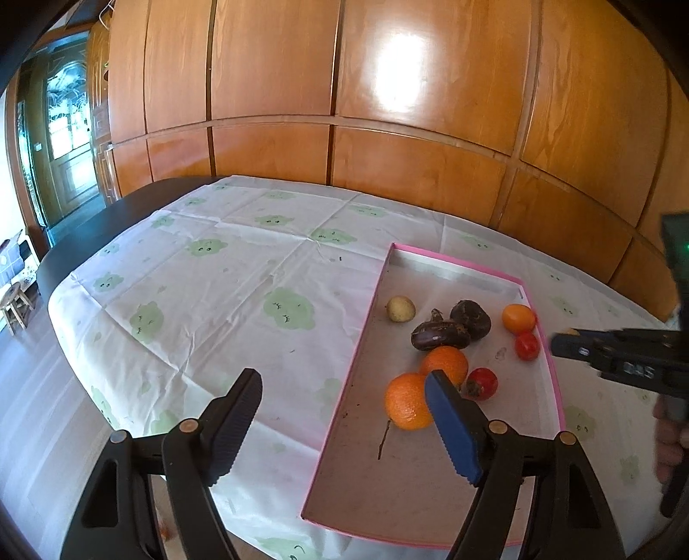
Taking depth into account, the small yellow-green fruit at pixel (x=400, y=308) and the spot at pixel (x=420, y=144) are 15.7 inches apart.
The small yellow-green fruit at pixel (x=400, y=308) has a depth from the camera of 9.7 inches.
The nearer to the camera, of the spot at pixel (x=421, y=112) and the spot at pixel (x=319, y=408), is the spot at pixel (x=319, y=408).
The distance from the camera to the spot at pixel (x=420, y=144) exceeds that to the spot at pixel (x=555, y=409) by 11.5 inches.
In camera coordinates, the spot at pixel (x=153, y=418) has a depth of 6.4 inches.
Seen from the camera, the spot at pixel (x=392, y=376) lies at a depth of 8.4 inches.
The image puts the spot at pixel (x=315, y=511) at a depth of 5.0 inches.
A string stretched from the spot at pixel (x=555, y=409) to the spot at pixel (x=421, y=112) would measure 20.8 inches.
